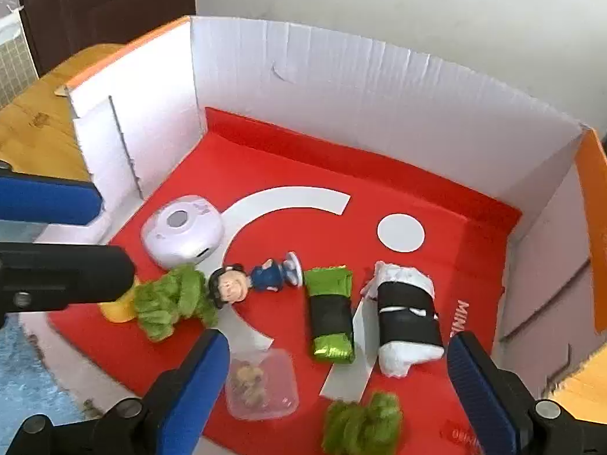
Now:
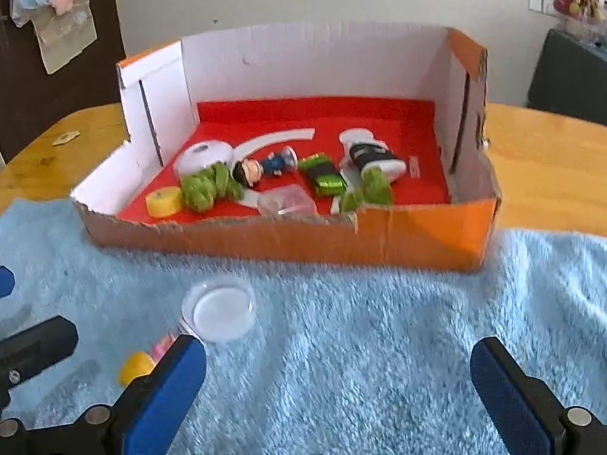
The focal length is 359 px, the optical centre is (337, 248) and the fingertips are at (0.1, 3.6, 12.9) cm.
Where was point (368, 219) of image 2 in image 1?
out of view
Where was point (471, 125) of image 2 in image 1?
[557, 337]
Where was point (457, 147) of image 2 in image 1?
[525, 324]
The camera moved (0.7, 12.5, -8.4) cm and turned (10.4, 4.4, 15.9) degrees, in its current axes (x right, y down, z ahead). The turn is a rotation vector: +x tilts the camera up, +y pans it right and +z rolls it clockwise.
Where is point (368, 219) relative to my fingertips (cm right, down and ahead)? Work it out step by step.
Match in image 1: out of view, so can't triangulate
Estimated depth ≈ 16.7 cm
Right of the camera = (x − centre x) × depth / focal length = (368 − 337) × 16.7 / 359 = 1.4 cm
Down from the camera = (y − centre y) × depth / focal length = (219 − 248) × 16.7 / 359 = -1.3 cm
Offset = (right, down, depth) − fingertips = (1.4, -1.3, 16.7) − (0.1, 3.6, 12.9) = (1.3, -4.9, 3.8) cm
Between the fingers? no
